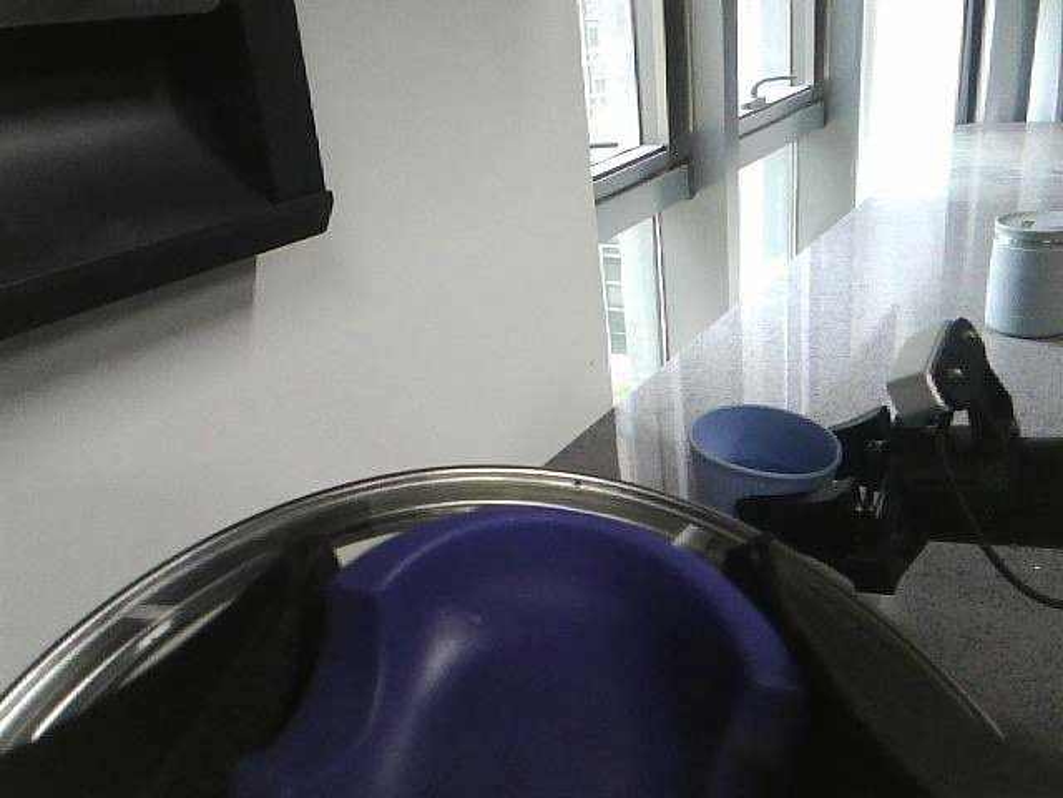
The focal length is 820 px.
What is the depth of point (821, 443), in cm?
48.1
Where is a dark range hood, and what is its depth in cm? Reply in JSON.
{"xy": [160, 162], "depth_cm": 40.5}
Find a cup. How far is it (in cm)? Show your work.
Location: (754, 449)
Opposite edges: (694, 471), (824, 429)
Size in pixels = sqrt((824 - 694)^2 + (471 - 429)^2) = 137 px
Physical size: about 7.9 cm
Distance from the camera = focal length * physical size / size in pixels = 820 * 7.9 / 137 = 47.3 cm
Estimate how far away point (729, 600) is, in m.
0.093
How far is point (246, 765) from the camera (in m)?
0.079
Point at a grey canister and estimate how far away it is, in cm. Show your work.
Location: (1023, 291)
Opposite edges: (1023, 211), (1023, 336)
Size in pixels = 336 - 211 = 125 px
Physical size: about 14.9 cm
Distance from the camera = focal length * physical size / size in pixels = 820 * 14.9 / 125 = 97.7 cm
